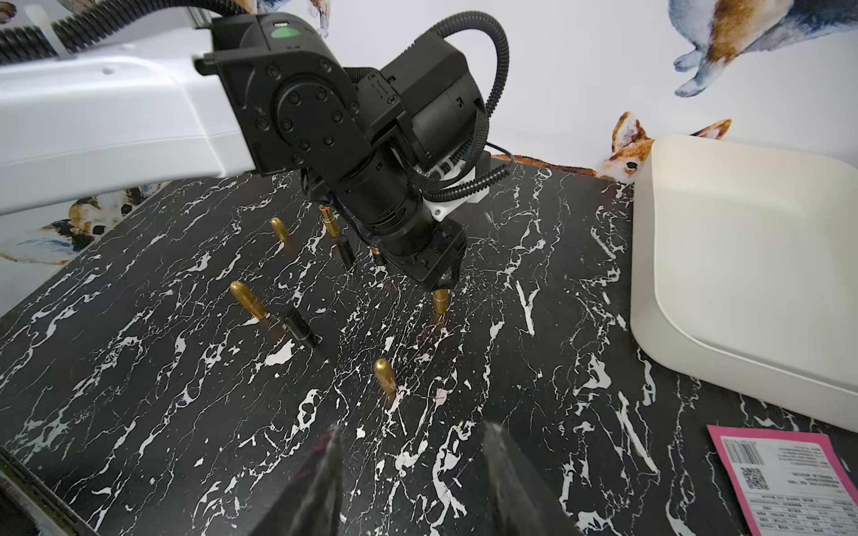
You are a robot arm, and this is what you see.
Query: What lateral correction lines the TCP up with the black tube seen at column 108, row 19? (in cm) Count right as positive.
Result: -15.0
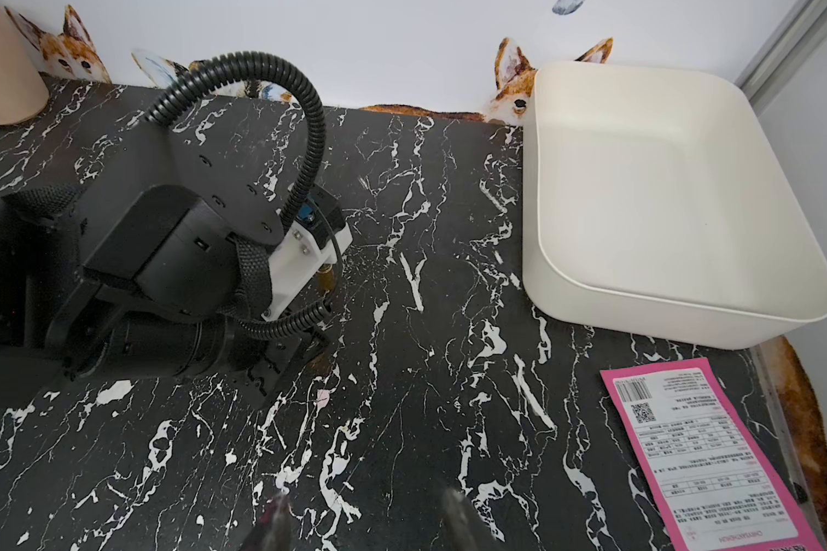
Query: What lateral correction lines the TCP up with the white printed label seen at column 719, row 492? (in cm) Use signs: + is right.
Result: 30.0
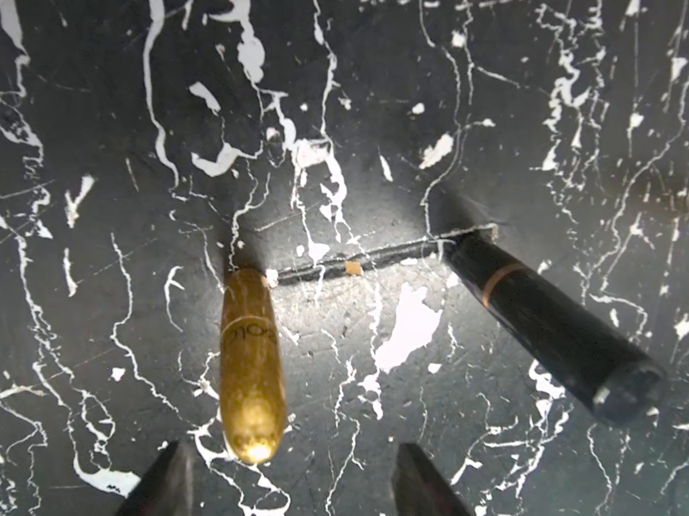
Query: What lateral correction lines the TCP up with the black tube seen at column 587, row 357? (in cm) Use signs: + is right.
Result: 7.4
